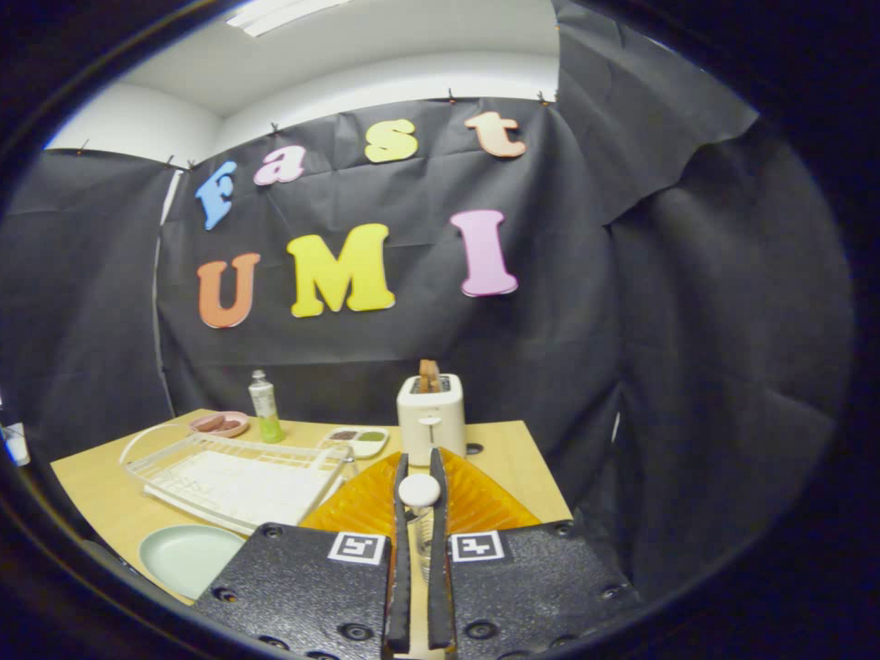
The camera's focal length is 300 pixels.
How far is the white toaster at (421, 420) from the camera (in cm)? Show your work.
Actual span ≈ 12.4 cm
Opposite edges: (398, 422), (464, 417)
Apparent span = √((464 − 398)² + (422 − 417)²) = 66 px
Distance = focal length × actual span / apparent span = 300 × 12.4 / 66 = 56.4 cm
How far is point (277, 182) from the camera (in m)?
0.871
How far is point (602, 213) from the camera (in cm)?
73.7
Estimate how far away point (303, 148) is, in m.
0.858
